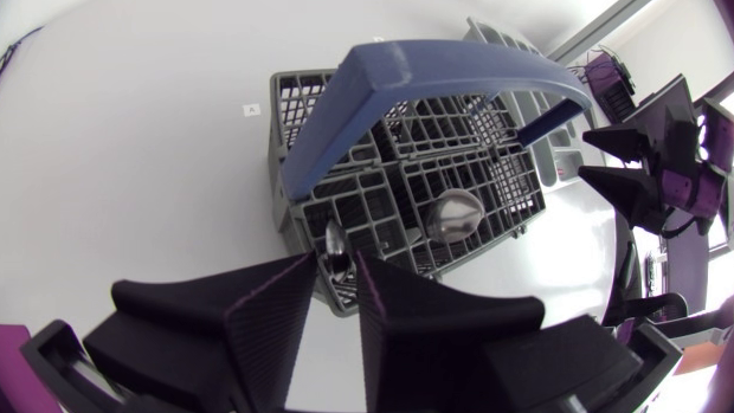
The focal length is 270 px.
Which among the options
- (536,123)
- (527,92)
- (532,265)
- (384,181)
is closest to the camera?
(384,181)

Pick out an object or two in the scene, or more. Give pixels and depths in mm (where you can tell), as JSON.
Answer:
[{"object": "cutlery basket", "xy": [295, 113]}, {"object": "spoons", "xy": [459, 213], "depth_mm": 145}, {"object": "silver utensil", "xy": [337, 240]}]

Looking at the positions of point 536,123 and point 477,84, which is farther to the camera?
point 536,123

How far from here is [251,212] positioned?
234 mm

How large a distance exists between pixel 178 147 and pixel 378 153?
20.8cm

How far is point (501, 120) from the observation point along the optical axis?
22.0cm

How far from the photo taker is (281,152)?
0.431ft

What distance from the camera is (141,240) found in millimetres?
184

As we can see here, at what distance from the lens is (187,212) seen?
21.0cm

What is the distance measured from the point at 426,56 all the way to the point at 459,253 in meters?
0.13

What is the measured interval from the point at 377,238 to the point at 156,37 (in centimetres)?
38.5

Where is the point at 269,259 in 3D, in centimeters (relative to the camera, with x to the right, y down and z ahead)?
(-8.8, 5.0, 23.0)

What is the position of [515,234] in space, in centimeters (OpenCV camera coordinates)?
(11.8, 2.4, 19.0)

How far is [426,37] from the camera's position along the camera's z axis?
1.340ft

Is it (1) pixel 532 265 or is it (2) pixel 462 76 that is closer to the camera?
(2) pixel 462 76

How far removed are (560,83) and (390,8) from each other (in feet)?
1.43

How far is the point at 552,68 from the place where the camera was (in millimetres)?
89

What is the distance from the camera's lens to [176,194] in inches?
8.21
